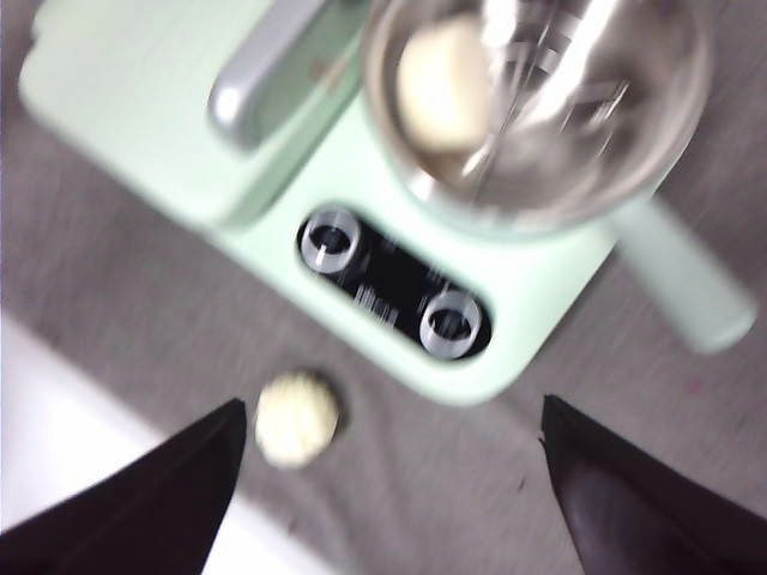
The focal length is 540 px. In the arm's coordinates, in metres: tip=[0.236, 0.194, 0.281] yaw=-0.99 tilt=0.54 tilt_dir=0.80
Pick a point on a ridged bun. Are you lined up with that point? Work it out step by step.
Ridged bun: at (297, 417)
Going straight down, the gripper lands at: (435, 386)
Offset right in the image ≈ -0.089 m
Offset up in the image ≈ -0.021 m
Image right, in the arm's axes = (cos(yaw), sin(yaw)) = (cos(-0.99), sin(-0.99)) = (0.549, -0.836)
Image up, in the arm's axes = (-sin(yaw), cos(yaw)) = (0.836, 0.549)
Move = offset right × image right + offset up × image up = -0.089 × (0.549, -0.836) + (-0.021) × (0.836, 0.549) = (-0.066, 0.063) m
Target = tip + move = (0.236, 0.194) + (-0.066, 0.063) = (0.170, 0.257) m
Distance to move = √((-0.066)² + 0.063²) = 0.091 m
Lined up (within 0.02 m)? 0.091 ≥ 0.02, so no
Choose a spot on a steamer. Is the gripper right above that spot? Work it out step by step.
Steamer: at (545, 180)
Going straight down, the gripper lands at: (435, 386)
Offset right in the image ≈ 0.058 m
Offset up in the image ≈ 0.104 m
Image right, in the arm's axes = (cos(yaw), sin(yaw)) = (cos(-0.99), sin(-0.99)) = (0.549, -0.836)
Image up, in the arm's axes = (-sin(yaw), cos(yaw)) = (0.836, 0.549)
Move = offset right × image right + offset up × image up = 0.058 × (0.549, -0.836) + 0.104 × (0.836, 0.549) = (0.119, 0.009) m
Target = tip + move = (0.236, 0.194) + (0.119, 0.009) = (0.355, 0.203) m
Distance to move = √(0.119² + 0.009²) = 0.119 m
Lined up (within 0.02 m)? 0.119 ≥ 0.02, so no
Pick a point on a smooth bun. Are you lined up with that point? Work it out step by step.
Smooth bun: at (444, 84)
Going straight down, the gripper lands at: (435, 386)
Offset right in the image ≈ 0.008 m
Offset up in the image ≈ 0.147 m
Image right, in the arm's axes = (cos(yaw), sin(yaw)) = (cos(-0.99), sin(-0.99)) = (0.549, -0.836)
Image up, in the arm's axes = (-sin(yaw), cos(yaw)) = (0.836, 0.549)
Move = offset right × image right + offset up × image up = 0.008 × (0.549, -0.836) + 0.147 × (0.836, 0.549) = (0.127, 0.074) m
Target = tip + move = (0.236, 0.194) + (0.127, 0.074) = (0.363, 0.268) m
Distance to move = √(0.127² + 0.074²) = 0.147 m
Lined up (within 0.02 m)? 0.147 ≥ 0.02, so no
